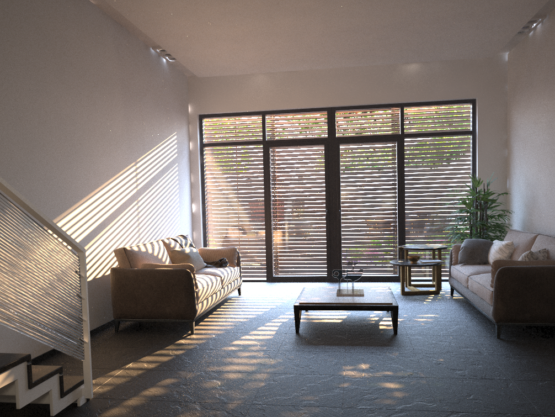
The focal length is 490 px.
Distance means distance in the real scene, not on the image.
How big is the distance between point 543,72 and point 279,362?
501cm

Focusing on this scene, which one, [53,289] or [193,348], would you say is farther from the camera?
[193,348]

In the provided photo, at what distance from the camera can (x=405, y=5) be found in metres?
5.40

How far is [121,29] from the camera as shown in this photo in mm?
6059

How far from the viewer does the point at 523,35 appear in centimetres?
675

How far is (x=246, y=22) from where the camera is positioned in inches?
226

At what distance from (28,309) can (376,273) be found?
6.31 m

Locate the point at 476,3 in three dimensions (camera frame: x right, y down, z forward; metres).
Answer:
(2.14, -2.20, 5.39)

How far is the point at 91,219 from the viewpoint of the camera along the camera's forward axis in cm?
517

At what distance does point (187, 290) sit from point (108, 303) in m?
1.10

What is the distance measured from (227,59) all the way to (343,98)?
2049 mm

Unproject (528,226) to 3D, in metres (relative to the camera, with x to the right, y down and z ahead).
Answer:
(3.47, 0.25, 6.75)

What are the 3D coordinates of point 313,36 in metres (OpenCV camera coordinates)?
(0.45, -2.16, 6.26)

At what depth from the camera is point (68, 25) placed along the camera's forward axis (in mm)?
4905

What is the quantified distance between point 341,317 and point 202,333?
163 cm

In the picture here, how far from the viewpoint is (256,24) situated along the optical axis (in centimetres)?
582

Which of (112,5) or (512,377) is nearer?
(512,377)

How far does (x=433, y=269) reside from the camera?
769cm

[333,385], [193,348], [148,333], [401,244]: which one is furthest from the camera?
[401,244]

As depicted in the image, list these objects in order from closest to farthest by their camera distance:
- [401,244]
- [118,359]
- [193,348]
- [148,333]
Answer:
[118,359] → [193,348] → [148,333] → [401,244]

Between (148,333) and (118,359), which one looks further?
(148,333)

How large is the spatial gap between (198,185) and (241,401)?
5.60m

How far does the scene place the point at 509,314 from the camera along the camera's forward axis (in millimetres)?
4513
